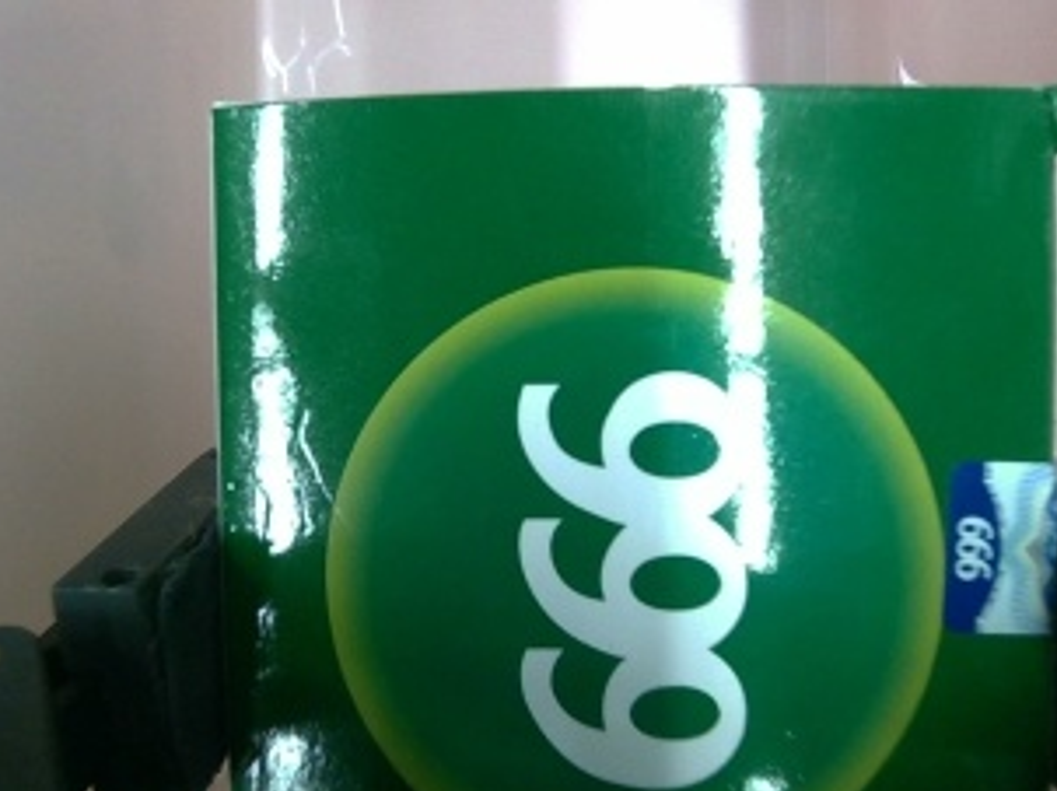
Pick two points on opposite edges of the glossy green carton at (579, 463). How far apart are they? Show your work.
Physical size: about 7.5 cm
Endpoints: (222, 463), (1051, 463)
Size in the image = 1051 - 222 = 829 px
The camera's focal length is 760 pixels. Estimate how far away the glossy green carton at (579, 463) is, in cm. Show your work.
Distance = focal length * physical size / size in the image = 760 * 7.5 / 829 = 6.9 cm
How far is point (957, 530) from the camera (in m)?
0.07
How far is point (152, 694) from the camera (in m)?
0.07
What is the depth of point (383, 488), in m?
0.07
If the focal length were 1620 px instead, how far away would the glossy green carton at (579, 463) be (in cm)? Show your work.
Distance = focal length * physical size / size in the image = 1620 * 7.5 / 829 = 14.7 cm
